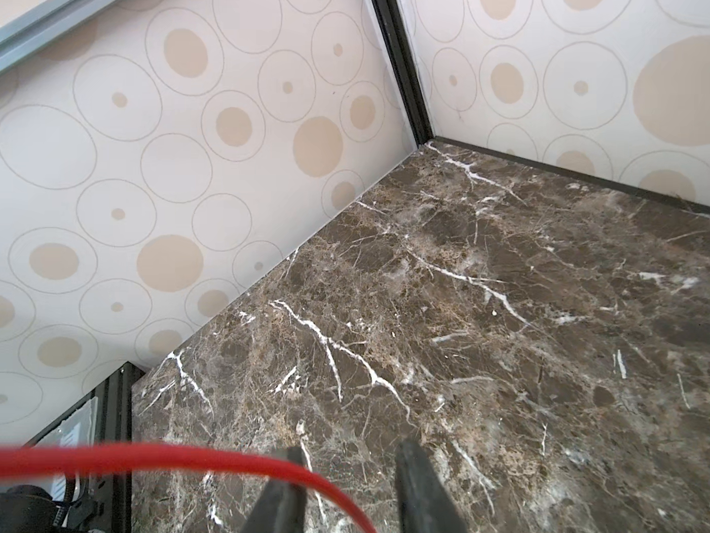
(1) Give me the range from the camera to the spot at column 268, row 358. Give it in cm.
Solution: approx. 49.1 cm
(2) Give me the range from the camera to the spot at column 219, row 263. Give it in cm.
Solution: approx. 64.9 cm
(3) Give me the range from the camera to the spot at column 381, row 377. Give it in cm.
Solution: approx. 39.7 cm
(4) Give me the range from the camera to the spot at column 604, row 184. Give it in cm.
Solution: approx. 44.0 cm
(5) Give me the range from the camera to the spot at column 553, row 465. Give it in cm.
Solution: approx. 28.2 cm
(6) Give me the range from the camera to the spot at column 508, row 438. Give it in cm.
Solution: approx. 30.7 cm
